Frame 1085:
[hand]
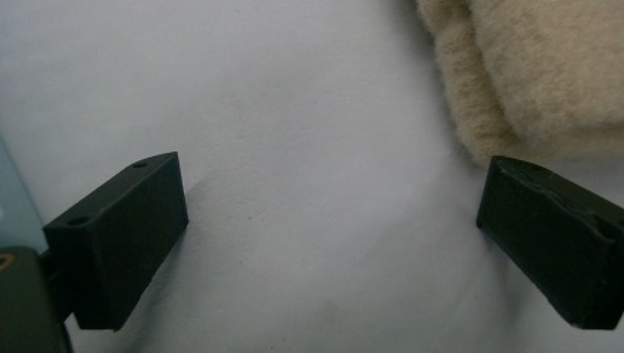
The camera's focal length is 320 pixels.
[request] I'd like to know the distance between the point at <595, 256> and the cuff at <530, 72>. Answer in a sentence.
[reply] That's roughly 1.9 in.
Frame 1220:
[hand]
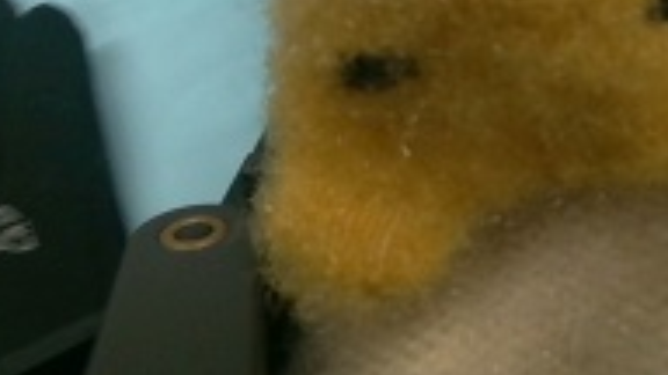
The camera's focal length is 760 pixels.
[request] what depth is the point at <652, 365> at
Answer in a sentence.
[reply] That's 2.4 in.
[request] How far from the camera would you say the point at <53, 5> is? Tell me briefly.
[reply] 9.9 in from the camera.
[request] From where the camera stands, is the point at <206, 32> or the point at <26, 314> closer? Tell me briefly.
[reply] Closer: the point at <26, 314>
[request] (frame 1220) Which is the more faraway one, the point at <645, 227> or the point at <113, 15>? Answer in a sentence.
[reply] The more distant is the point at <113, 15>.
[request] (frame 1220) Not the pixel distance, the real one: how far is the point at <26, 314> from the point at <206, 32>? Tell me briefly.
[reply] roughly 4.2 in
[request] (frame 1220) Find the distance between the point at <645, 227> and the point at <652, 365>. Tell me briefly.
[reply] About 0.5 in.
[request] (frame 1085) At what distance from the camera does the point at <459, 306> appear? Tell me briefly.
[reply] Estimated at 3.5 in.
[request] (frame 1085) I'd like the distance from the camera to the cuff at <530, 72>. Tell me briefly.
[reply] Somewhere near 3.2 in.
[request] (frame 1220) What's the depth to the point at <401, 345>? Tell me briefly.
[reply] Depth: 2.6 in.
